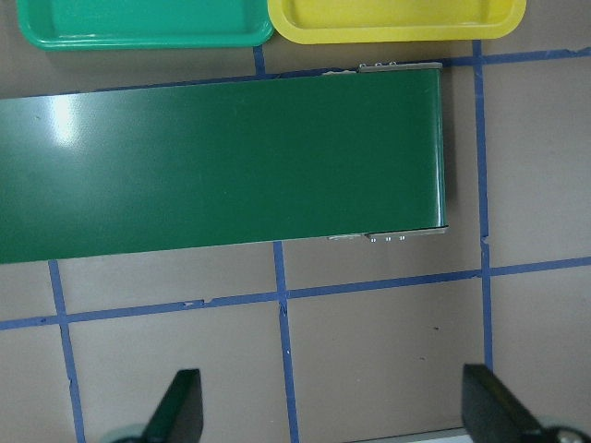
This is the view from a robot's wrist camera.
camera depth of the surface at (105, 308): 480mm.
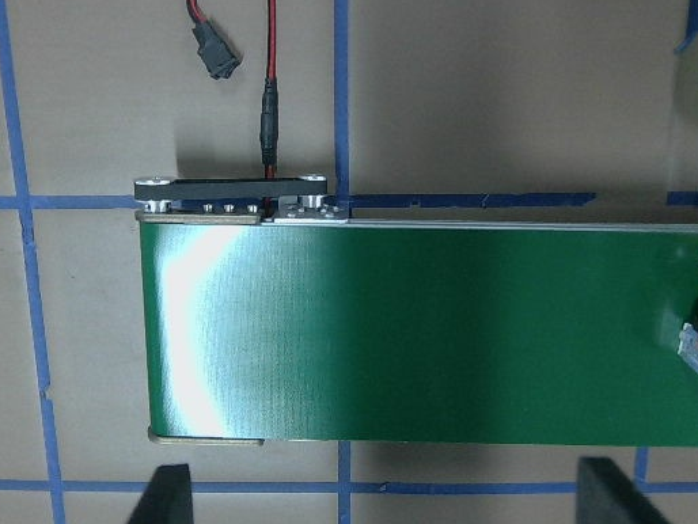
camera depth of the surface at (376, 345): 416mm.
